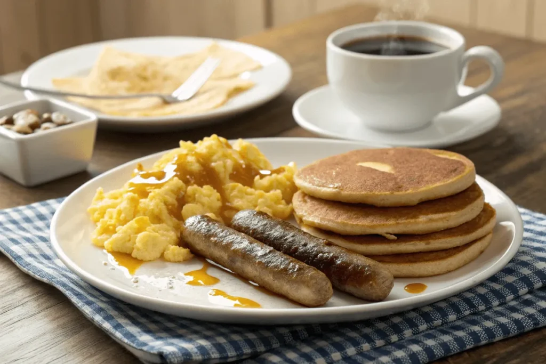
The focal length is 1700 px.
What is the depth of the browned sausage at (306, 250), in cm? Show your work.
Edges: (231, 219), (390, 290)
Physical span ≈ 10.6 cm
Span in the image = √((390 - 231)² + (290 - 219)²) = 174 px
Distance from the camera = focal length · physical span / span in the image = 1700 · 10.6 / 174 = 103.6 cm
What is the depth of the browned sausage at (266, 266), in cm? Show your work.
Edges: (183, 226), (330, 298)
Physical span ≈ 10.0 cm
Span in the image = √((330 - 183)² + (298 - 226)²) = 164 px
Distance from the camera = focal length · physical span / span in the image = 1700 · 10.0 / 164 = 103.7 cm
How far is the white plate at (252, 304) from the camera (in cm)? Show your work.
Edges: (50, 230), (522, 230)
Physical span ≈ 29.0 cm
Span in the image = 522 - 50 = 472 px
Distance from the camera = focal length · physical span / span in the image = 1700 · 29.0 / 472 = 104.4 cm
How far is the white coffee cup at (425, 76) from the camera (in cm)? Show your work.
Edges: (326, 73), (503, 73)
Physical span ≈ 12.8 cm
Span in the image = 503 - 326 = 177 px
Distance from the camera = focal length · physical span / span in the image = 1700 · 12.8 / 177 = 122.9 cm
